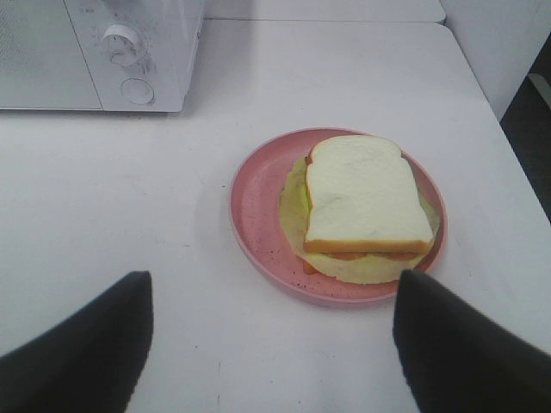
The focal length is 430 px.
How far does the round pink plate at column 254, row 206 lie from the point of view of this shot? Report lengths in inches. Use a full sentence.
From where the picture was taken, the round pink plate at column 254, row 206 is about 17.4 in away.

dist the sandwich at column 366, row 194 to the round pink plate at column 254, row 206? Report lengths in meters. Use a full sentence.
The round pink plate at column 254, row 206 lies at a distance from the sandwich at column 366, row 194 of about 0.117 m.

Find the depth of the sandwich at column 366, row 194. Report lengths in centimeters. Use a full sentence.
The z-distance from the camera to the sandwich at column 366, row 194 is 39.2 cm.

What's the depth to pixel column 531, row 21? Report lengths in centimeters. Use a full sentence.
Relative to the camera, pixel column 531, row 21 sits at a depth of 48.5 cm.

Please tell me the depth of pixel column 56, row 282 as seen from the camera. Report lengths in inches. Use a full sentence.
From the lens, pixel column 56, row 282 is about 15.2 in away.

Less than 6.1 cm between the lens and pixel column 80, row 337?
No

